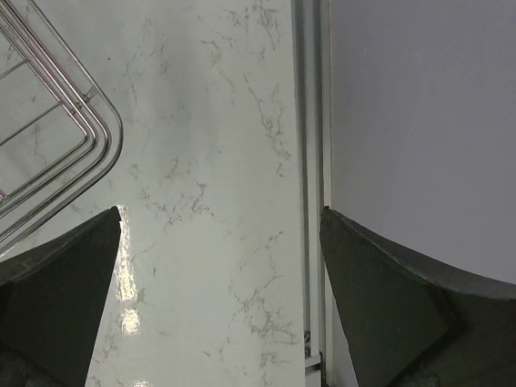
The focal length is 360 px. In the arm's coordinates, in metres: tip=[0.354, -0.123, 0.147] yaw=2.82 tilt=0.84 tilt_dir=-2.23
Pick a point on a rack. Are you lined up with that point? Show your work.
Rack: pixel (107, 124)
Where the gripper would land if lowered straight down: (160, 182)
Error right in the image ≈ -0.038 m
Error up in the image ≈ 0.043 m
Image right, in the arm's axes = (cos(yaw), sin(yaw)) = (cos(2.82), sin(2.82)) = (-0.949, 0.316)
Image up, in the arm's axes = (-sin(yaw), cos(yaw)) = (-0.316, -0.949)
Move = error right × image right + error up × image up = -0.038 × (-0.949, 0.316) + 0.043 × (-0.316, -0.949) = (0.022, -0.053) m
Target = tip + move = (0.354, -0.123) + (0.022, -0.053) = (0.376, -0.176) m
Length of the move = √(0.022² + (-0.053)²) = 0.057 m
Lined up (within 0.02 m)? 0.057 ≥ 0.02, so no
